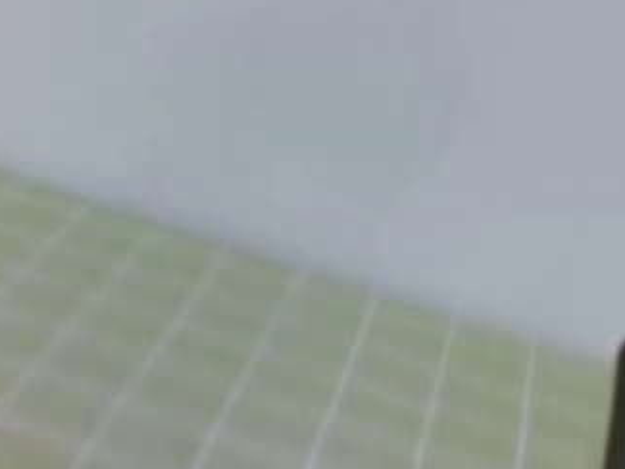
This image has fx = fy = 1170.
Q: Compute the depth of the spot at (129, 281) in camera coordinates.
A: Approximately 662 mm
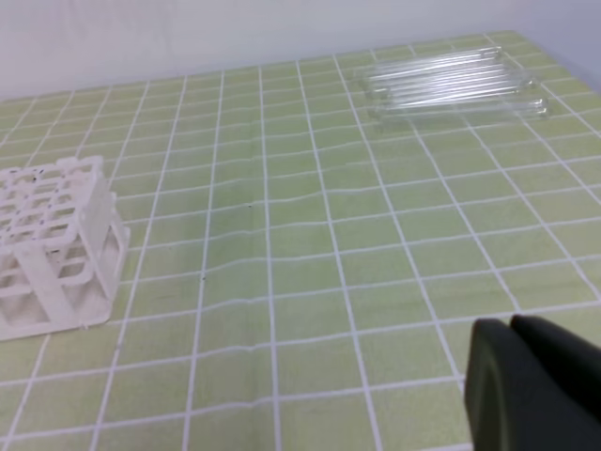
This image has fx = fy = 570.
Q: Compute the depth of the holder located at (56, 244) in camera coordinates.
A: Approximately 313 mm
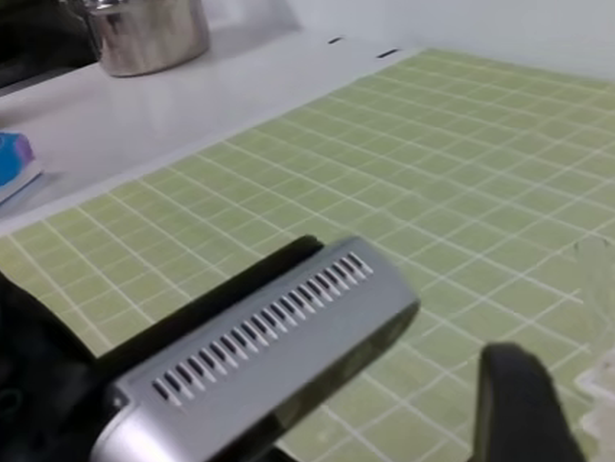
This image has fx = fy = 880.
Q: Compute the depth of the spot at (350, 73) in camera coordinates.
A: Approximately 1200 mm
